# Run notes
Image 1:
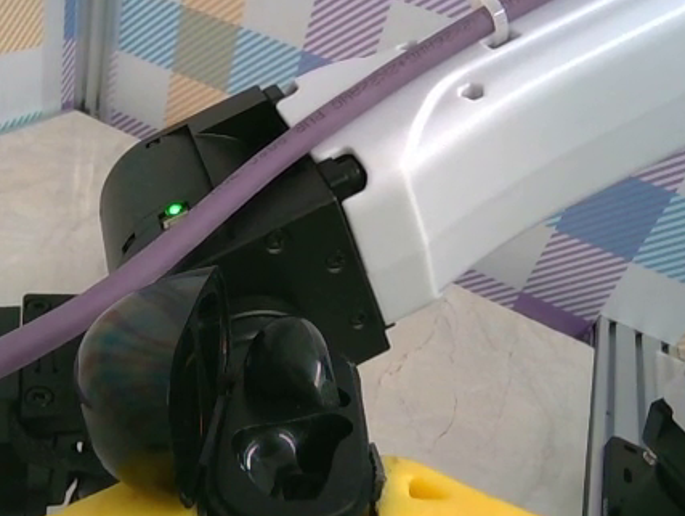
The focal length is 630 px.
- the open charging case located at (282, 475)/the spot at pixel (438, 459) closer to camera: open charging case located at (282, 475)
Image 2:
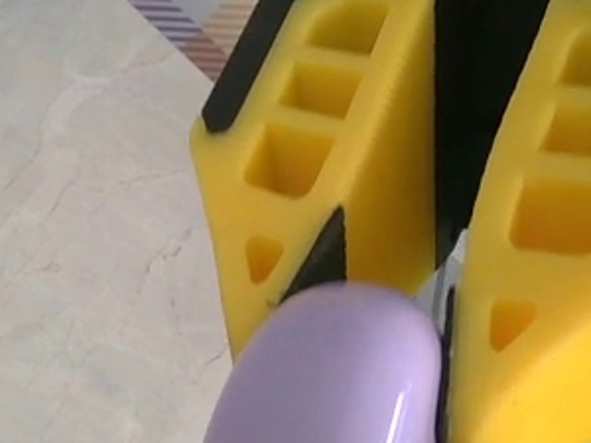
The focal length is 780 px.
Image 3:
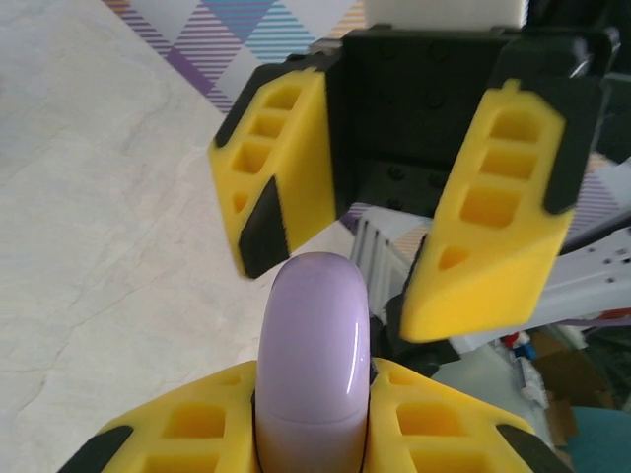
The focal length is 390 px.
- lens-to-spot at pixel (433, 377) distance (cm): 62
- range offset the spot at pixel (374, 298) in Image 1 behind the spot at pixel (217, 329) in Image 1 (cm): 7
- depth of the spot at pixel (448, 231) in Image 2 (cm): 14
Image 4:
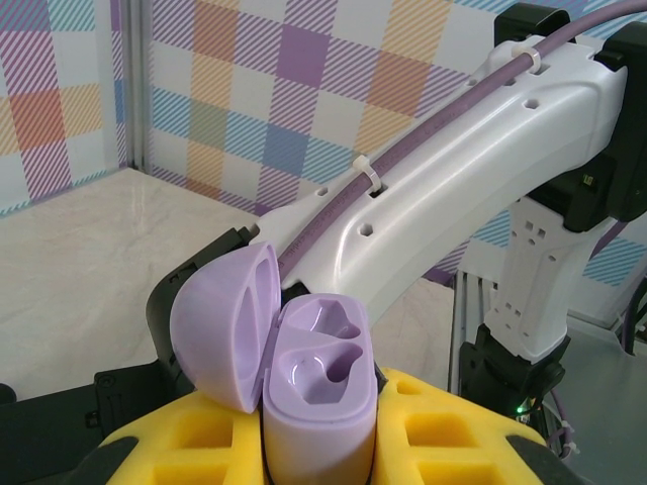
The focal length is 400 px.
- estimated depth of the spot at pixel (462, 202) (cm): 18
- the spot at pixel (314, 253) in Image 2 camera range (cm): 9
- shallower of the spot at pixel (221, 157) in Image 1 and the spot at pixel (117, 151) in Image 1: spot at pixel (221, 157) in Image 1
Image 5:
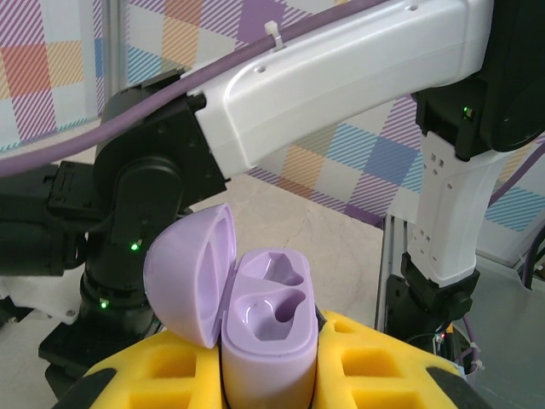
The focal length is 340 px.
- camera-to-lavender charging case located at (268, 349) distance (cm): 6
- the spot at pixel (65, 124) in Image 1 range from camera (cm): 78
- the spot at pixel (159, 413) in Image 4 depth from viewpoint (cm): 7
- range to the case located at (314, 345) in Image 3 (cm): 6
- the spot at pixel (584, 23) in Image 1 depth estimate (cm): 16
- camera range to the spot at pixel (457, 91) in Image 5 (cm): 24
